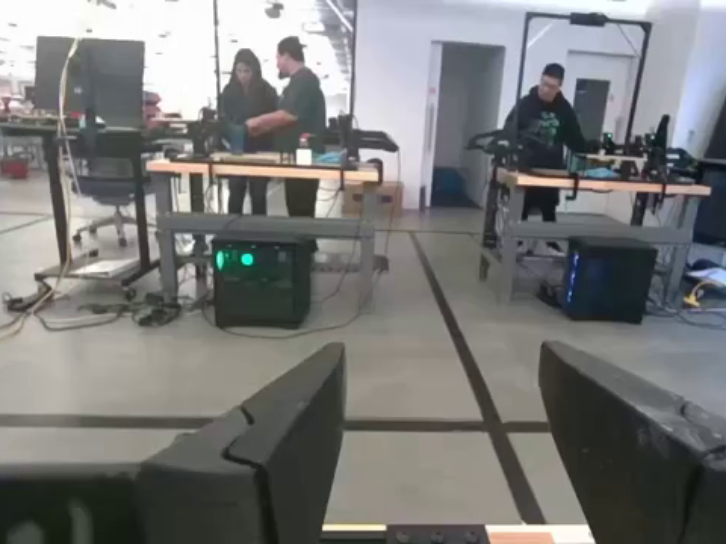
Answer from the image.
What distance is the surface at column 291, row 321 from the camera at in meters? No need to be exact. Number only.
2.7
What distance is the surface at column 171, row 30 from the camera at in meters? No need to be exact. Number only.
4.8
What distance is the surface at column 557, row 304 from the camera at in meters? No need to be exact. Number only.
3.2
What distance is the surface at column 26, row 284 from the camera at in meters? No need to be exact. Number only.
3.2
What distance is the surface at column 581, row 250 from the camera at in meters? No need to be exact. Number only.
2.8
